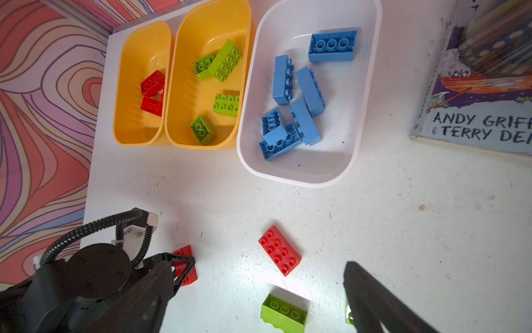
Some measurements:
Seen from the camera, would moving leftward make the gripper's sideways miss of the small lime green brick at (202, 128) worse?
No.

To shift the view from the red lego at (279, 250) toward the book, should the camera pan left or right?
Right.

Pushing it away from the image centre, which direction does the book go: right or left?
Right.

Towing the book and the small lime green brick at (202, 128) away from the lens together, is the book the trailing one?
Yes.

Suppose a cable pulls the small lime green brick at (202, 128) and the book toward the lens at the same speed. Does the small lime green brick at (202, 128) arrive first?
No.

